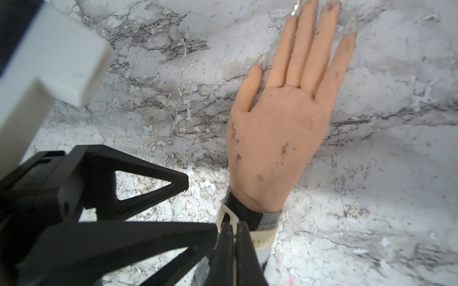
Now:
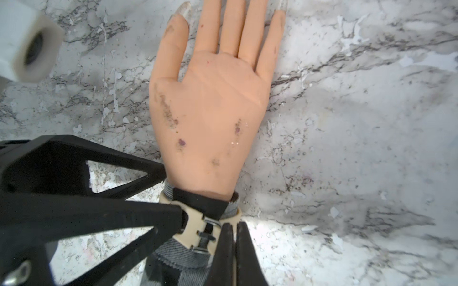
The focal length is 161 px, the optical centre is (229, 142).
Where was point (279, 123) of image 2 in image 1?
[344, 158]
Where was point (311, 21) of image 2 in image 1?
[386, 74]
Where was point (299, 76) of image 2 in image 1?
[368, 121]
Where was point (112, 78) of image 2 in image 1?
[187, 90]
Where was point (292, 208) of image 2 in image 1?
[347, 232]
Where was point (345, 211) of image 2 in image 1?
[396, 242]
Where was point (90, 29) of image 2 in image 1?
[170, 41]
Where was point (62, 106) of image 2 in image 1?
[135, 106]
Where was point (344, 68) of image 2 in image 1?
[411, 121]
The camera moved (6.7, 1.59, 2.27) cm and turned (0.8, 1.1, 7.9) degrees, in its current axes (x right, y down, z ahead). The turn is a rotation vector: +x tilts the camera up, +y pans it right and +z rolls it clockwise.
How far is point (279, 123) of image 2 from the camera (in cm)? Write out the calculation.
Same point in image 1: (344, 158)
Lens distortion: small
With the camera's turn undone = (344, 158) rotated by (-0.8, -1.1, -7.9) degrees = (341, 144)
Parallax in x = 341 − 279 = 62 px
Pixels from centre = 341 − 229 = 112 px
Depth = (focal length × move right − pixels from centre × move ahead) / parallax = (161 × 6.7 − 112 × 2.27) / 62 = (1078.7 − 254.24) / 62 = 824.46 / 62 = 13.3 cm
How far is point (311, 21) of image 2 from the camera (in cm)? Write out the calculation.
Same point in image 1: (386, 74)
Lens distortion: small, but non-square pixels can throw off triangulation
Estimated depth ≈ 12.9 cm
